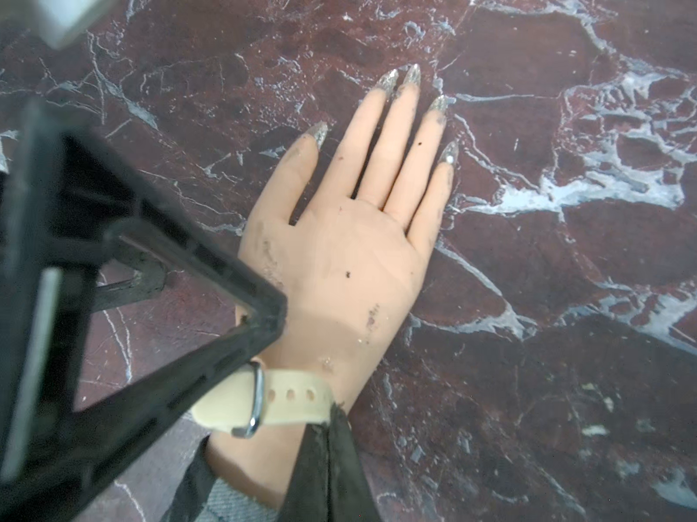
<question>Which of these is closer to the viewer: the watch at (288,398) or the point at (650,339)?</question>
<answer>Looking at the watch at (288,398) and the point at (650,339), what sits nearer the lens is the watch at (288,398).</answer>
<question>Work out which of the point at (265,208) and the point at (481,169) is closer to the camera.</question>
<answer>Comparing how far the point at (265,208) and the point at (481,169) are from the camera, the nearer is the point at (265,208).</answer>
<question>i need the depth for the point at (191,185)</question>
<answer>The point at (191,185) appears at a camera distance of 0.183 m.</answer>
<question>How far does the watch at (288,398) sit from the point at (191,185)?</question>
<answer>The distance separating the point at (191,185) and the watch at (288,398) is roughly 0.150 m.</answer>
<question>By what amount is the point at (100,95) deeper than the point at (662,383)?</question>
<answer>The point at (100,95) sits deeper in the scene than the point at (662,383), by 0.049 m.</answer>
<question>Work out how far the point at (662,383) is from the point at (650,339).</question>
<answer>The segment joining the point at (662,383) and the point at (650,339) has a length of 0.019 m.</answer>
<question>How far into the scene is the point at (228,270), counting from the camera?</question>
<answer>The camera's distance to the point at (228,270) comes out to 0.077 m.</answer>
